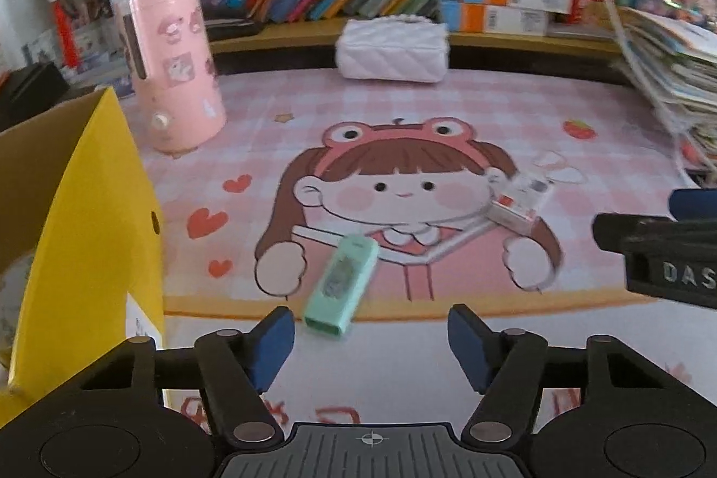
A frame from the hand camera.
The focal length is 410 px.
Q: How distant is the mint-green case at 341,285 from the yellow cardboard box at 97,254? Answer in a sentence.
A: The 3D distance between the yellow cardboard box at 97,254 and the mint-green case at 341,285 comes to 12.8 centimetres.
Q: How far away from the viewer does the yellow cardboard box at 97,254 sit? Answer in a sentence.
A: As far as I can tell, the yellow cardboard box at 97,254 is 15.2 centimetres from the camera.
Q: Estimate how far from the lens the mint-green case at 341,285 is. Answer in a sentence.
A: The distance from the camera to the mint-green case at 341,285 is 21.7 centimetres.
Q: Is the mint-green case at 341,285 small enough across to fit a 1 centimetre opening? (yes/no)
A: no
